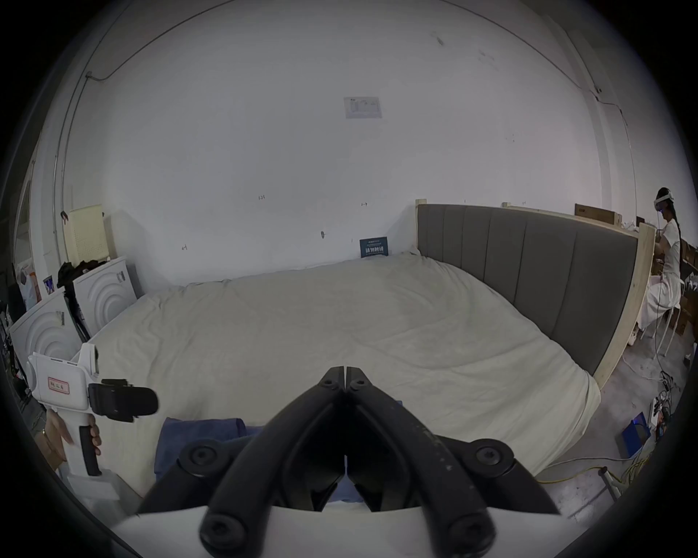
What's the camera depth reading for the spot at pixel (500, 192)?
Answer: 126.0 cm, roughly.
What distance separates the spot at pixel (416, 282) from the camera?
Answer: 78.7 cm.
Can you tell how far the spot at pixel (338, 402) is from the camera?
Answer: Its depth is about 7.9 cm.
Where along the depth axis is the spot at pixel (340, 205), counting from the camera?
Answer: 118.3 cm.
Length of the straight line joining the spot at pixel (205, 190) and the spot at pixel (285, 153)?
Answer: Close to 56.3 cm.
How far away does the spot at pixel (285, 153) sit from the point where this was shot?
Answer: About 103.2 cm.
the depth at the spot at pixel (296, 269)?
Answer: 117.6 cm.
